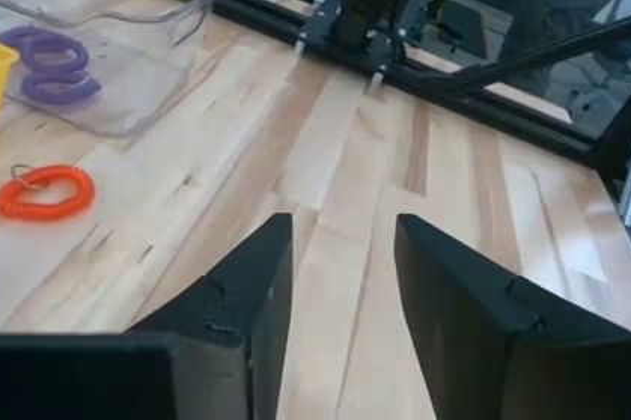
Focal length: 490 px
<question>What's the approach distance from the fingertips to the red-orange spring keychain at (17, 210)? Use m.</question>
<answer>The red-orange spring keychain at (17, 210) is 0.167 m ahead.</answer>
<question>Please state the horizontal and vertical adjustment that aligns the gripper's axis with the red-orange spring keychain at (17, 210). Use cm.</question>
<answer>To line the gripper up with the red-orange spring keychain at (17, 210) in its own frame, it should move 18.4 cm left and 7.7 cm down.</answer>
